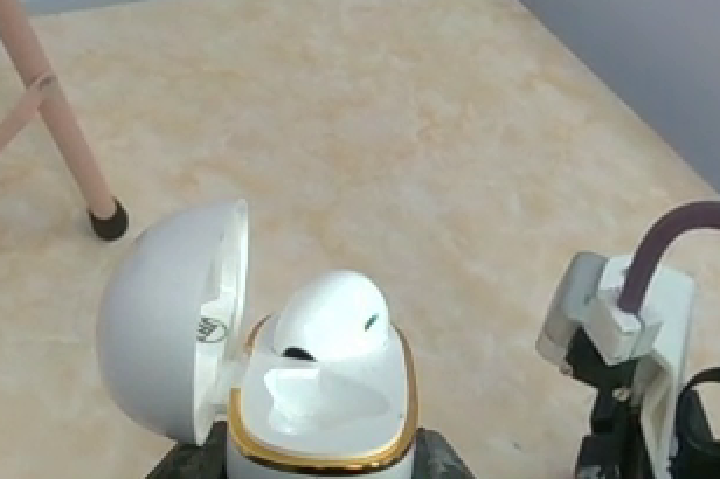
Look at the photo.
Query: what length is the lid near 176,290
A rough figure will do.
Result: 3 centimetres
Query: Give me the depth of the charging case near 321,419. A rough figure will do.
Result: 11 centimetres
